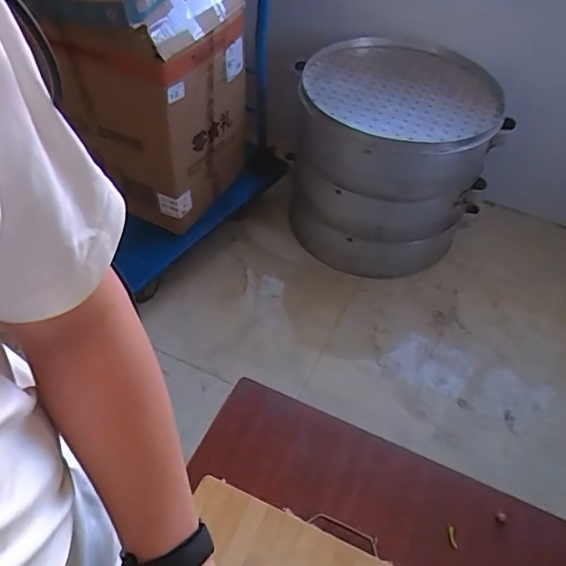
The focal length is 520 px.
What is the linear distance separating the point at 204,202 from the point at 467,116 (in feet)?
3.023

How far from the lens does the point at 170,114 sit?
1.394m

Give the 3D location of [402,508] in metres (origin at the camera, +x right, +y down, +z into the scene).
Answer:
(0.128, 0.241, 0.552)

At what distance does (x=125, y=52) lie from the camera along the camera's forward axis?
1.229m

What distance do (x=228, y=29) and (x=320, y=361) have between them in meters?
1.038

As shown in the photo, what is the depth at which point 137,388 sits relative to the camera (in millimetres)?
347

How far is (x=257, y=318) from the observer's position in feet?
5.841

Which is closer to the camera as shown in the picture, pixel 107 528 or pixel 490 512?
pixel 107 528

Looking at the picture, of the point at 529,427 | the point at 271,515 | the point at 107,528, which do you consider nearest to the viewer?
the point at 107,528

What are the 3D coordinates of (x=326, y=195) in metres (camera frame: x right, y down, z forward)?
(0.144, -0.294, 1.729)

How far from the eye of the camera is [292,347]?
1714 millimetres

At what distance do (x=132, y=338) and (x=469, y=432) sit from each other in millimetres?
1373

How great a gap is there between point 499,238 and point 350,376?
2.837 feet

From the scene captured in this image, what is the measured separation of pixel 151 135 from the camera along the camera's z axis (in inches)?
56.76

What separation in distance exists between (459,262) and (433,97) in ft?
2.008

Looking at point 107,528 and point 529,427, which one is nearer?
point 107,528

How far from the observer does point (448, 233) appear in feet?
6.190

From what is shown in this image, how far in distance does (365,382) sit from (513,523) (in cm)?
107.7

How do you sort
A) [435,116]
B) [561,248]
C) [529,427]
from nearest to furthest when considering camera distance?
[529,427] < [435,116] < [561,248]

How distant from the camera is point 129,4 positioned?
1.023 metres

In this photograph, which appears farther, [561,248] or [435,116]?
[561,248]

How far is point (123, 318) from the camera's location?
1.141 feet

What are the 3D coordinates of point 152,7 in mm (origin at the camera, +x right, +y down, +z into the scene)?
(-276, -581, 1090)
